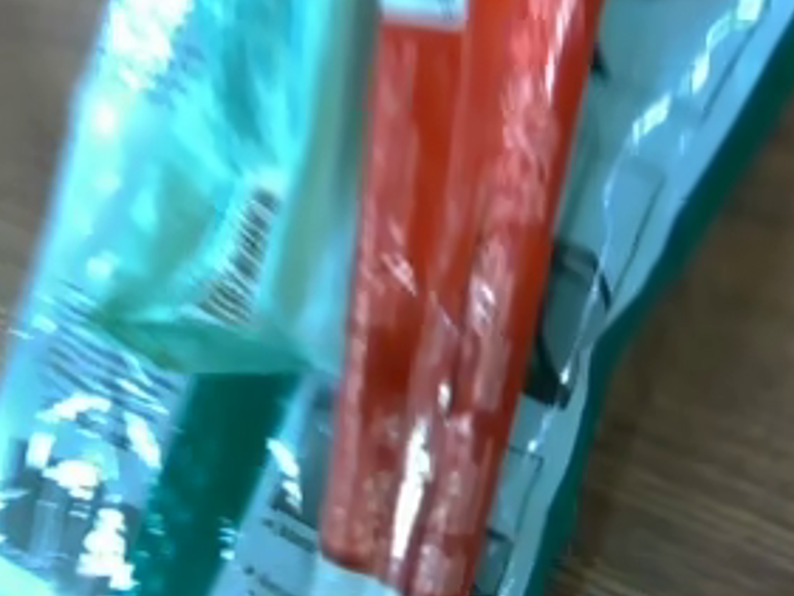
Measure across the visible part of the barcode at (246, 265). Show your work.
Physical size ≈ 2.2 cm
Opposite edges: (223, 319), (277, 198)
Size in the image = sqrt((277 - 223)^2 + (319 - 198)^2) = 133 px
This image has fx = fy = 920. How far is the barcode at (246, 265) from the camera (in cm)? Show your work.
Depth = focal length * physical size / size in the image = 920 * 2.2 / 133 = 15.2 cm
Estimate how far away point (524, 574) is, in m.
0.150
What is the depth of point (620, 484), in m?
0.157
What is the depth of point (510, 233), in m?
0.123
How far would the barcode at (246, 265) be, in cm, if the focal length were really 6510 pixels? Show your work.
Depth = focal length * physical size / size in the image = 6510 * 2.2 / 133 = 107.7 cm
